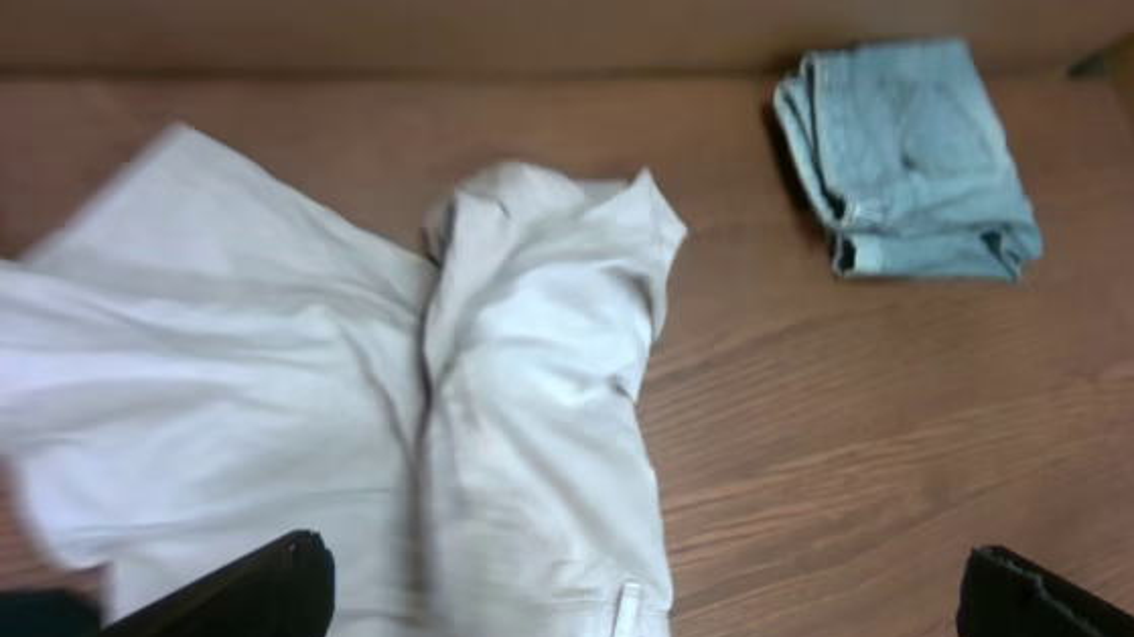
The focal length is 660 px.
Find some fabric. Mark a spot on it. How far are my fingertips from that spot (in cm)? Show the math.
Where the fingertips would meet: pixel (646, 568), depth ~ 9.5 cm
Fabric: pixel (885, 116), depth ~ 65.7 cm
Ahead = object depth - fingertip depth = 65.7 - 9.5 = 56.2 cm
Right of the fingertips ~ 23.3 cm
Down from the fingertips ~ -25.2 cm
Total distance = sqrt(ahead**2 + right**2 + down**2) = sqrt(56.2**2 + 23.3**2 + (-25.2)**2) = 65.9 cm
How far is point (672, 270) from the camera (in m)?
0.569
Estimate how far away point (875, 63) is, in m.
0.666
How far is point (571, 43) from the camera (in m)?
0.540
